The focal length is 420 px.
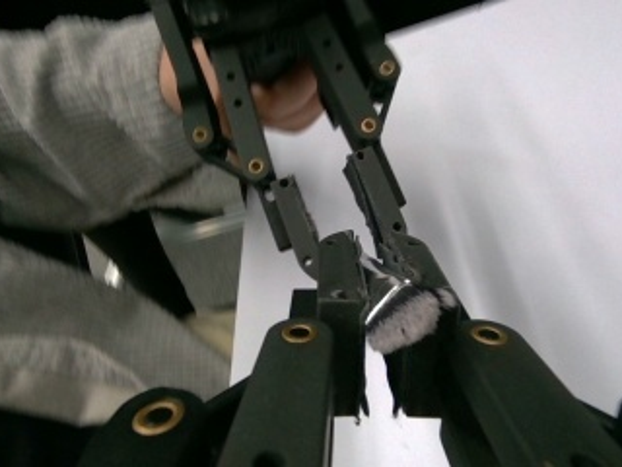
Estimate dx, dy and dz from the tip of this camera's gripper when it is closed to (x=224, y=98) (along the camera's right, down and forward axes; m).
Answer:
(-0.043, -0.054, 0.037)

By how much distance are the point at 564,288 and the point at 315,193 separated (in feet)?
0.616

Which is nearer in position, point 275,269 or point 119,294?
point 275,269

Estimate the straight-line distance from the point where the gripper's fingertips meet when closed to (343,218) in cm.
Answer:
20.2

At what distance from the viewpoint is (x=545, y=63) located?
340 mm

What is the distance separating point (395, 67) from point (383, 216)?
0.205 feet

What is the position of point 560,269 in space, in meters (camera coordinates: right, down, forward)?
(0.139, 0.020, 0.229)

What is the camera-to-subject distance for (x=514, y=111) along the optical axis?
319 millimetres

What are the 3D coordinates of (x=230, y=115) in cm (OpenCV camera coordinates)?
(-2.8, -4.1, 14.7)

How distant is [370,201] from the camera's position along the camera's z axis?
13.3 centimetres

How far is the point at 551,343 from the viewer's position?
0.680 feet

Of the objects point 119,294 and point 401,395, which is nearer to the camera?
point 401,395

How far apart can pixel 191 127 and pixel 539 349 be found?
0.192 meters

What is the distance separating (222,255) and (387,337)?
1255 millimetres

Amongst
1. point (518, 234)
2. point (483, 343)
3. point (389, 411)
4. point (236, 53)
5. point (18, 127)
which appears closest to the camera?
point (483, 343)

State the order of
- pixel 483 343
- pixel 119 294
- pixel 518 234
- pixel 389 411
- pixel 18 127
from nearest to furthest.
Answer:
pixel 483 343 < pixel 389 411 < pixel 518 234 < pixel 18 127 < pixel 119 294

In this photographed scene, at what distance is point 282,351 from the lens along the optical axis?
65 millimetres

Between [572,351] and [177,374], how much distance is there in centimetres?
28.2

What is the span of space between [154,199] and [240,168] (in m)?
0.248

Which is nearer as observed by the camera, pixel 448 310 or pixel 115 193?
pixel 448 310

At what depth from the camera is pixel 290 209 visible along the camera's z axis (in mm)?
144

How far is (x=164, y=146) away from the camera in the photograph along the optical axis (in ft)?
0.961

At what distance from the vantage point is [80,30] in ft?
0.955

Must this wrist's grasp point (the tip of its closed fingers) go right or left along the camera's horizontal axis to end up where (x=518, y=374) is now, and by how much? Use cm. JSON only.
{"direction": "right", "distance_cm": 1.6}

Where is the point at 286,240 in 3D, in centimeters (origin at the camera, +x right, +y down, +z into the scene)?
(-0.8, 0.2, 14.5)

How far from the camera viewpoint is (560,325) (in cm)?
21.1

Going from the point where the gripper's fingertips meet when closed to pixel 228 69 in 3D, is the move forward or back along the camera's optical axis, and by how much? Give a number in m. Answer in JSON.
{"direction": "forward", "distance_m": 0.038}
